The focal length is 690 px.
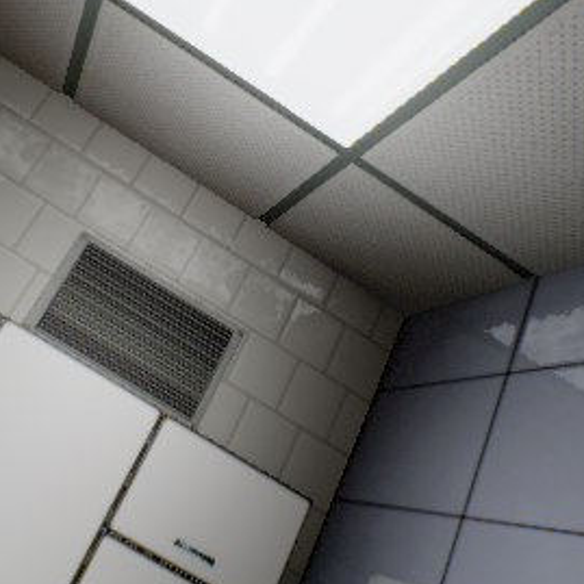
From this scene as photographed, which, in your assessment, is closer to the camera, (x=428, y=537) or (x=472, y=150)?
(x=472, y=150)

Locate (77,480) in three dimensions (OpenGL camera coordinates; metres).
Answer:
(-0.68, -0.58, -2.16)

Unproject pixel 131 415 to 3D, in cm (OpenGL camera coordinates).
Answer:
(-54, -39, -226)

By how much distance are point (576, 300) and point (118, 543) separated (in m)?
1.61

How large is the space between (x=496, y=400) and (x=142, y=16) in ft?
5.60

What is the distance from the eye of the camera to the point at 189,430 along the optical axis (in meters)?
2.33

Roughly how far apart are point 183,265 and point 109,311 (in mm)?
373

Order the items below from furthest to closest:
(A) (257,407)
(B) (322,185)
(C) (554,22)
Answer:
(A) (257,407)
(B) (322,185)
(C) (554,22)

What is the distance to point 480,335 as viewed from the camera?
2.68 meters

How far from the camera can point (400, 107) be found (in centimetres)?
208

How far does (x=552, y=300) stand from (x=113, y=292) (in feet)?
5.22

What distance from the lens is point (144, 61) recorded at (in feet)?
7.74

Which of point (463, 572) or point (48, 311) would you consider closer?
point (463, 572)

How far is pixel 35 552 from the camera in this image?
6.79 feet

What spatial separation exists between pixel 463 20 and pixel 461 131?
0.41 m

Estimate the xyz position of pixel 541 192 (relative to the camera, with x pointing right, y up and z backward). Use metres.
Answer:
(0.73, 0.31, -2.16)

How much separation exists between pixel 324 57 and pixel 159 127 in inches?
37.5

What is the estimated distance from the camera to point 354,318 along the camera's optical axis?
10.5 feet

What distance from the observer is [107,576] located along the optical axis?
7.03 ft

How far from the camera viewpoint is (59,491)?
2.13 meters

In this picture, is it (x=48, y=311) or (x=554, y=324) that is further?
(x=48, y=311)

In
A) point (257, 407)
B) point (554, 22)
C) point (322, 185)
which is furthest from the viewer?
point (257, 407)

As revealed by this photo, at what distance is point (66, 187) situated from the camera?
274cm
